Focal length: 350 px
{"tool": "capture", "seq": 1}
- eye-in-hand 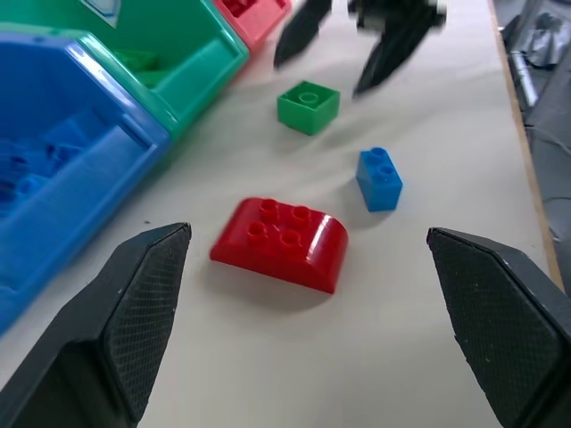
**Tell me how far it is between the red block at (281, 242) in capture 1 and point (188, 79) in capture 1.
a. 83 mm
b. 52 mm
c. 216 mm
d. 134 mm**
d

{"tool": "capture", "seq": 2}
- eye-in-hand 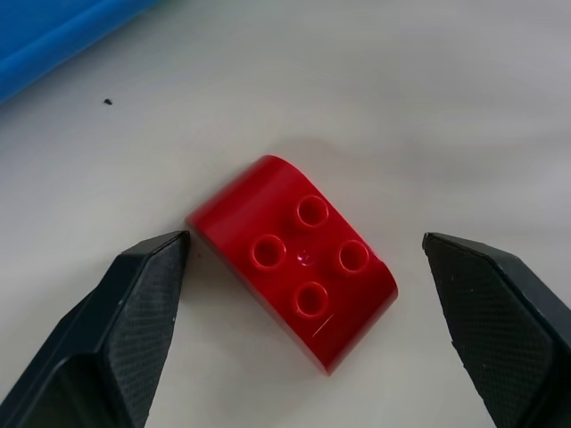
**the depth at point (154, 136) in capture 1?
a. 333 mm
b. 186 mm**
b

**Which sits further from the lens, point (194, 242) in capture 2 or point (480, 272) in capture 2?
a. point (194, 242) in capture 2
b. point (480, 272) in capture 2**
a

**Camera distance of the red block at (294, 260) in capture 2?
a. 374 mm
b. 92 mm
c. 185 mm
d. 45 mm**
b

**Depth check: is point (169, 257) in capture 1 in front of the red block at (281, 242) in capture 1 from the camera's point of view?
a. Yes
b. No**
a

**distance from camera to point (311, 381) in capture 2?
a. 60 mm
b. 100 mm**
b

